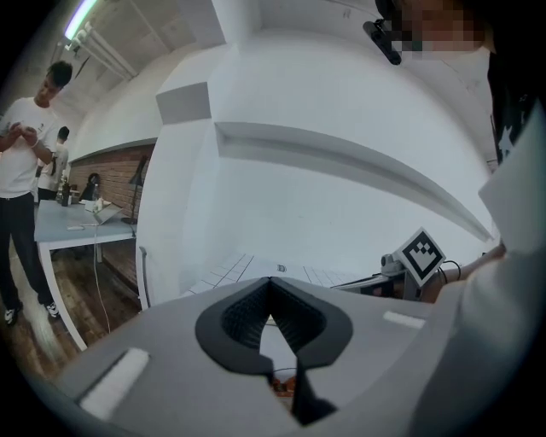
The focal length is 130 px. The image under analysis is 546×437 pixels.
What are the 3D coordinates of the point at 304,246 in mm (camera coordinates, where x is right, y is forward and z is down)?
(196, 750, 174)

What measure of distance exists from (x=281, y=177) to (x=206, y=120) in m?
0.558

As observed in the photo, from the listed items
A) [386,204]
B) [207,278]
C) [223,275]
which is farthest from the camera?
[386,204]

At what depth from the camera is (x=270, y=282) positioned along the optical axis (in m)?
0.101

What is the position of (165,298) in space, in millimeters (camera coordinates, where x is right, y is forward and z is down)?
(-673, 595, 513)

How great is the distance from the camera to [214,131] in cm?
64.2

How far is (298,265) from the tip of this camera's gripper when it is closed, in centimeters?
68.8

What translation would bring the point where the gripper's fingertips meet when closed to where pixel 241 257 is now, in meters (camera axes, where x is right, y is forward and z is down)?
(-0.184, 0.585, 0.171)

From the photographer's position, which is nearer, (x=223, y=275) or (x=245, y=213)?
(x=223, y=275)

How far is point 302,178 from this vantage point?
74.8 cm

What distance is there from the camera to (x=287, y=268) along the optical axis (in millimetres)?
665

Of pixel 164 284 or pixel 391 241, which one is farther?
pixel 391 241

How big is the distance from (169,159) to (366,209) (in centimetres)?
125.7

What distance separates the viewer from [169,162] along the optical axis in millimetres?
596

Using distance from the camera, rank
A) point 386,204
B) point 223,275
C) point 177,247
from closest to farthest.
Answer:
point 223,275 → point 177,247 → point 386,204

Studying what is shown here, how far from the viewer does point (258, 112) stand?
23.34 inches

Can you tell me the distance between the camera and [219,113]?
23.76 inches

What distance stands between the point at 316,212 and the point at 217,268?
606 millimetres

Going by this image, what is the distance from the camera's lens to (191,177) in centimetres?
58.4

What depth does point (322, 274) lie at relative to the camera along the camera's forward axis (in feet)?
2.135

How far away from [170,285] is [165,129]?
0.991 m

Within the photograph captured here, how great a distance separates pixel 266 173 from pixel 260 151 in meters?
0.155

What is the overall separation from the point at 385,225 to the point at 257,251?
889mm

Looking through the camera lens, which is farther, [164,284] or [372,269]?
[372,269]

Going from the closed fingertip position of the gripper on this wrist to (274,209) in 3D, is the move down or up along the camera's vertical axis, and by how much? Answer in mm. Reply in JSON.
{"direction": "up", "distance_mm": 100}

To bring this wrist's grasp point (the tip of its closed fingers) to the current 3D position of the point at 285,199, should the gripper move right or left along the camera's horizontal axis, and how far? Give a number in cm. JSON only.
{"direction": "right", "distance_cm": 6.9}

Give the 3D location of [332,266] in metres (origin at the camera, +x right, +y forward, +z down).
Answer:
(0.379, 0.743, 0.313)
